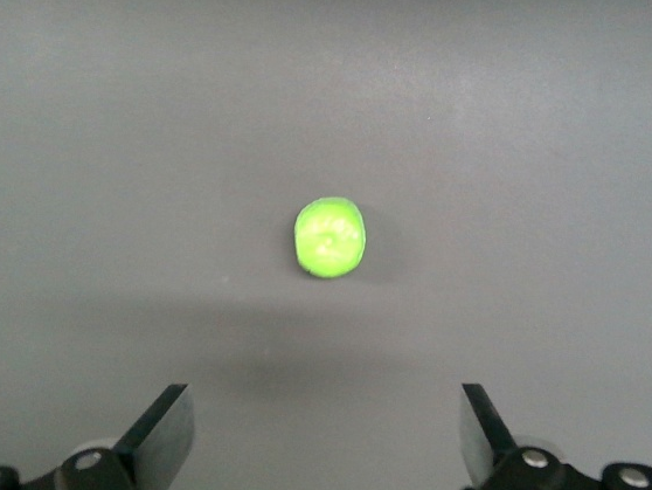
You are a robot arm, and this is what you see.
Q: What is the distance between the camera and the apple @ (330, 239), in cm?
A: Somewhere near 38.6 cm.
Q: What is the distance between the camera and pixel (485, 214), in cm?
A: Somewhere near 45.0 cm.
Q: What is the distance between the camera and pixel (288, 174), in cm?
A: Somewhere near 45.3 cm.
